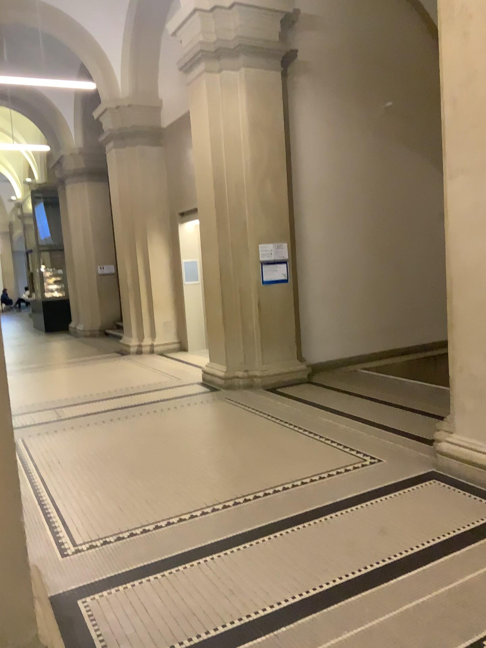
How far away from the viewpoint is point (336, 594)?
248 centimetres

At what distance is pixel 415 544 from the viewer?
9.37 ft

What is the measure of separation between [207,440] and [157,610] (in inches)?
90.3

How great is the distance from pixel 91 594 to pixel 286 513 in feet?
4.07

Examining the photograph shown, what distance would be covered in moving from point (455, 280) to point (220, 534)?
227cm

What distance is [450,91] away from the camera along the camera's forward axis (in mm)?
3570

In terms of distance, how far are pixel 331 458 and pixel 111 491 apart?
5.48 ft

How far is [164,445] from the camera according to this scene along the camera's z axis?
467 centimetres

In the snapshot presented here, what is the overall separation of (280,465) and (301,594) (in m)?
1.63

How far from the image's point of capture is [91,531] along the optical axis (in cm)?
324

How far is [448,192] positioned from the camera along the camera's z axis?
12.0 feet

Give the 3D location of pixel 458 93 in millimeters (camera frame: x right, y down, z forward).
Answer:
(1401, -1446, 3496)

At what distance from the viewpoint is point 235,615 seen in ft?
7.79

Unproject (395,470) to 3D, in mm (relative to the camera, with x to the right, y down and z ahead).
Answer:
(1097, 1103, 3869)

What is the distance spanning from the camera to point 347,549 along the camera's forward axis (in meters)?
2.86

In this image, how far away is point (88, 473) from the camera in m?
4.17

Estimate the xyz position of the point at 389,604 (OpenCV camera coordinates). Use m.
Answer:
(0.65, 1.28, 2.39)
